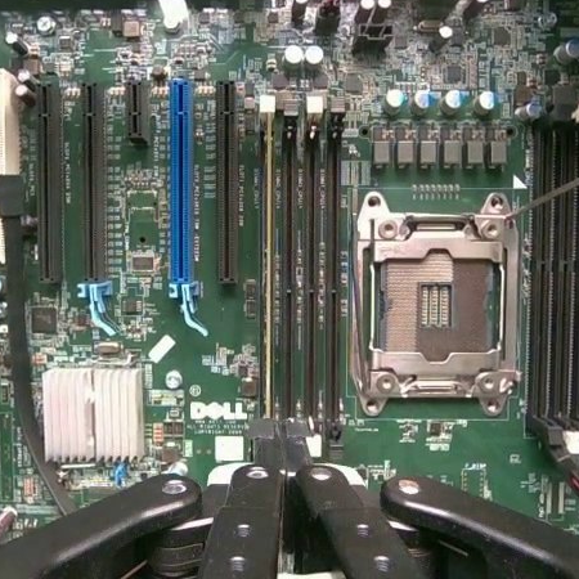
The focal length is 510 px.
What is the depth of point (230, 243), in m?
0.230
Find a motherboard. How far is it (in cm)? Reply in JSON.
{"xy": [278, 183], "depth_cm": 23.2}
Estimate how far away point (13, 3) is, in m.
0.233
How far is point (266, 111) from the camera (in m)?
0.213
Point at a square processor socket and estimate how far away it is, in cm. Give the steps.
Position in the image: (436, 275)
Opposite edges: (435, 397), (437, 214)
Size in the image = √((437 - 435)² + (397 - 214)²) = 183 px
True size ≈ 8.3 cm
Distance = focal length · true size / size in the image = 510 · 8.3 / 183 = 23.1 cm
